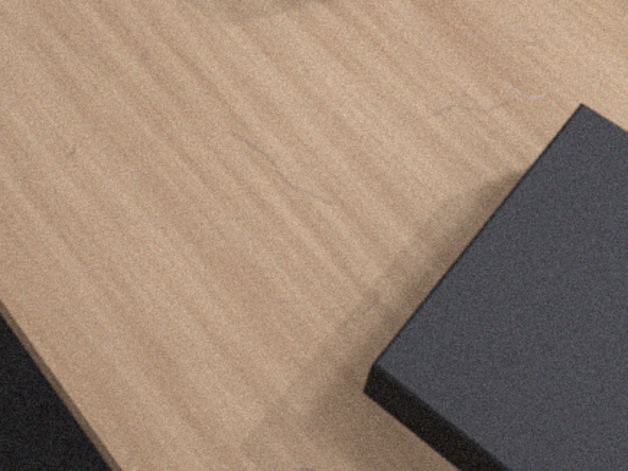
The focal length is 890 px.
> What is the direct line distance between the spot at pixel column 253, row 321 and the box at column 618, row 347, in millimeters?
Around 79 millimeters
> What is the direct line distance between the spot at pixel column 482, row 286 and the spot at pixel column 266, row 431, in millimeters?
Around 58 millimeters
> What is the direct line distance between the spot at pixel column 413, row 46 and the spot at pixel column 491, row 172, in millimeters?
Around 40 millimeters
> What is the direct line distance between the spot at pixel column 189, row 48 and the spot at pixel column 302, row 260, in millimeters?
Around 66 millimeters
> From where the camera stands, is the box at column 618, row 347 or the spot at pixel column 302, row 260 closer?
The box at column 618, row 347
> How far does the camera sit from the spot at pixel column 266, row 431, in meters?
Around 0.200 meters
